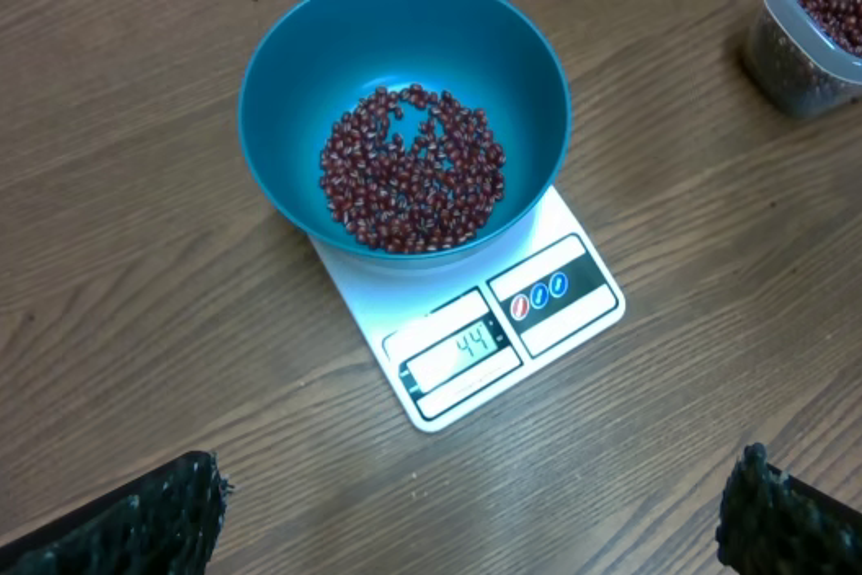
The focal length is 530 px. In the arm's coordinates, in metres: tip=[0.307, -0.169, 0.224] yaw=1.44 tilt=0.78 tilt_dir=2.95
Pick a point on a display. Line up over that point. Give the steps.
Display: pixel (467, 347)
Going straight down, the gripper lands at: (453, 474)
Offset right in the image ≈ 0.006 m
Offset up in the image ≈ 0.072 m
Image right, in the arm's axes = (cos(yaw), sin(yaw)) = (cos(1.44), sin(1.44)) = (0.130, 0.991)
Image up, in the arm's axes = (-sin(yaw), cos(yaw)) = (-0.991, 0.130)
Move = offset right × image right + offset up × image up = 0.006 × (0.130, 0.991) + 0.072 × (-0.991, 0.130) = (-0.071, 0.015) m
Goal = tip + move = (0.307, -0.169) + (-0.071, 0.015) = (0.236, -0.154) m
Length of the move = √((-0.071)² + 0.015²) = 0.073 m
Lined up before moving (within 0.02 m)? 0.073 ≥ 0.02, so no
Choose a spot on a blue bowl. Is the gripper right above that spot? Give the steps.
Blue bowl: pixel (284, 98)
Going straight down, the gripper lands at: (453, 474)
Offset right in the image ≈ -0.101 m
Offset up in the image ≈ 0.196 m
Image right, in the arm's axes = (cos(yaw), sin(yaw)) = (cos(1.44), sin(1.44)) = (0.130, 0.991)
Image up, in the arm's axes = (-sin(yaw), cos(yaw)) = (-0.991, 0.130)
Move = offset right × image right + offset up × image up = -0.101 × (0.130, 0.991) + 0.196 × (-0.991, 0.130) = (-0.207, -0.075) m
Goal = tip + move = (0.307, -0.169) + (-0.207, -0.075) = (0.100, -0.244) m
Length of the move = √((-0.207)² + (-0.075)²) = 0.220 m
Lined up (within 0.02 m)? 0.220 ≥ 0.02, so no
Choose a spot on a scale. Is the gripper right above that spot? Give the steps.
Scale: pixel (366, 301)
Going straight down, the gripper lands at: (453, 474)
Offset right in the image ≈ -0.056 m
Offset up in the image ≈ 0.098 m
Image right, in the arm's axes = (cos(yaw), sin(yaw)) = (cos(1.44), sin(1.44)) = (0.130, 0.991)
Image up, in the arm's axes = (-sin(yaw), cos(yaw)) = (-0.991, 0.130)
Move = offset right × image right + offset up × image up = -0.056 × (0.130, 0.991) + 0.098 × (-0.991, 0.130) = (-0.104, -0.043) m
Goal = tip + move = (0.307, -0.169) + (-0.104, -0.043) = (0.203, -0.212) m
Length of the move = √((-0.104)² + (-0.043)²) = 0.113 m
Lined up (within 0.02 m)? 0.113 ≥ 0.02, so no
